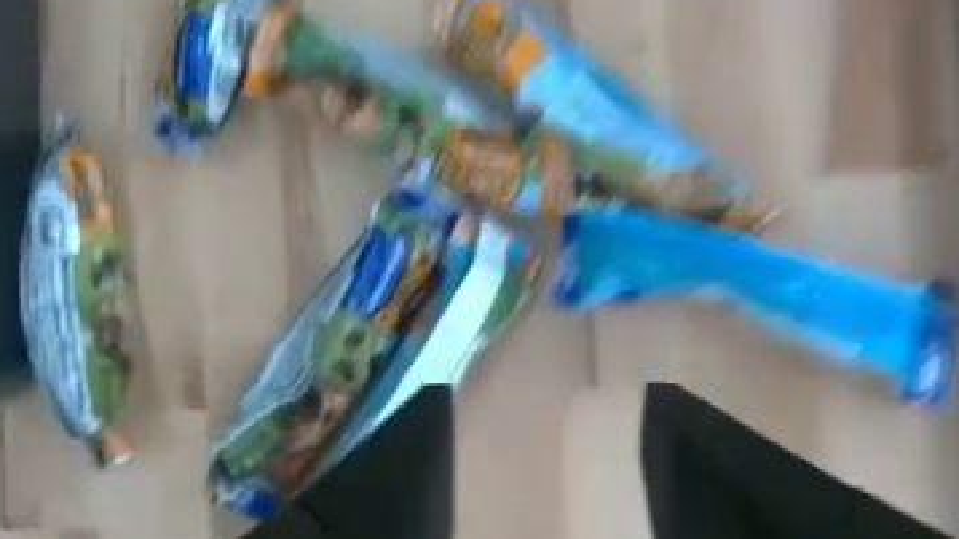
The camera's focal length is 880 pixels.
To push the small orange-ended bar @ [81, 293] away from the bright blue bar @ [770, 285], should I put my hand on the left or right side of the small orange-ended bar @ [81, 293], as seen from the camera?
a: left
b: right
b

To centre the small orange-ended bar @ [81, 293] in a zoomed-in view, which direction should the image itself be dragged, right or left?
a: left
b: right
b

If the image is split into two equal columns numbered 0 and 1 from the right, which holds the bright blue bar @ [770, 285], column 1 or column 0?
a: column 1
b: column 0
b

